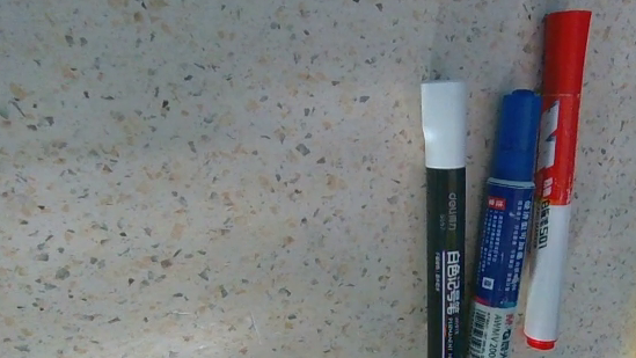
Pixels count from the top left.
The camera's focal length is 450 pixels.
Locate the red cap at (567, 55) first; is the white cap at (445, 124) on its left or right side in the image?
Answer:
left
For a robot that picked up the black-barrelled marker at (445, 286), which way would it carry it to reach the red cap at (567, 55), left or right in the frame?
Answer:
right
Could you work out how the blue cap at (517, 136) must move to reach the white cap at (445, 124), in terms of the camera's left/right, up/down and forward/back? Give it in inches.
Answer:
1.2 inches left / 0.0 inches up / 0.6 inches back
